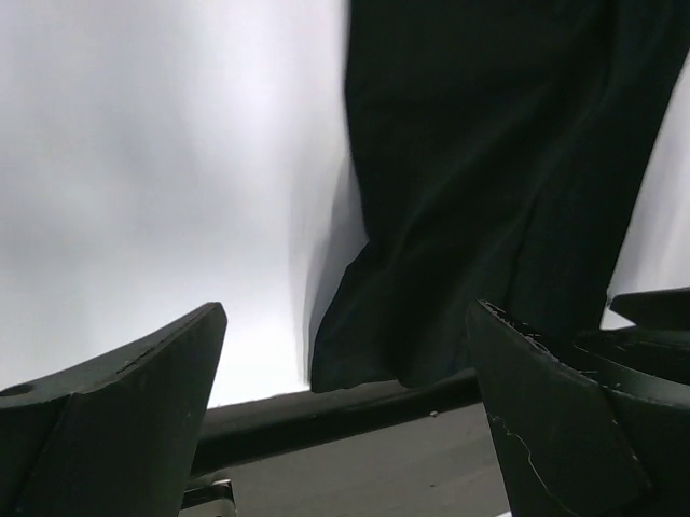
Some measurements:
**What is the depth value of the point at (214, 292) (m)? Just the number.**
0.197

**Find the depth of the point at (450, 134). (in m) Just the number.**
0.218

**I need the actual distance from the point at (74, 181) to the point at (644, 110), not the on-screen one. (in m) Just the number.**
0.330

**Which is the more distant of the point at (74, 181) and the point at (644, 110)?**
point at (644, 110)

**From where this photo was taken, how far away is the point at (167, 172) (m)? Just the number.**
0.174

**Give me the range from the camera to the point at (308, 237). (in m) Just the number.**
0.208

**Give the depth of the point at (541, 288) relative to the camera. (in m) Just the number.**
0.286

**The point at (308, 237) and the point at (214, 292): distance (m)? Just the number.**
0.052

